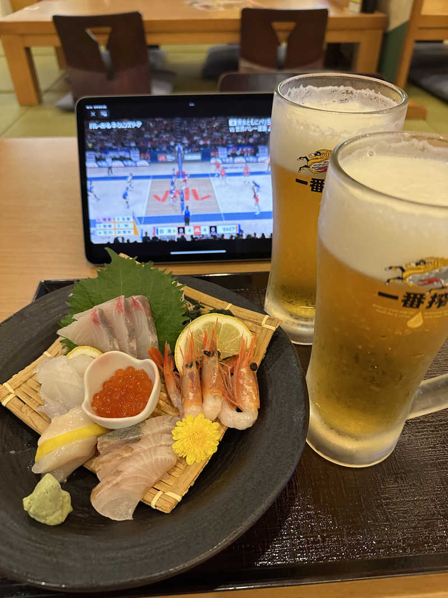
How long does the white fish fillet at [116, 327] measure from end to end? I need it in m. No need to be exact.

0.06 m

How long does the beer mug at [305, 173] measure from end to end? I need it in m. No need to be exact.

0.16 m

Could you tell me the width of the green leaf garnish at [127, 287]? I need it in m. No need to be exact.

0.07 m

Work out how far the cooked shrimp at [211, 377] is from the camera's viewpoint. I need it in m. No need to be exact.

0.35 m

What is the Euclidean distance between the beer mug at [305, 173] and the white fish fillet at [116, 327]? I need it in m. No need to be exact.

0.14 m

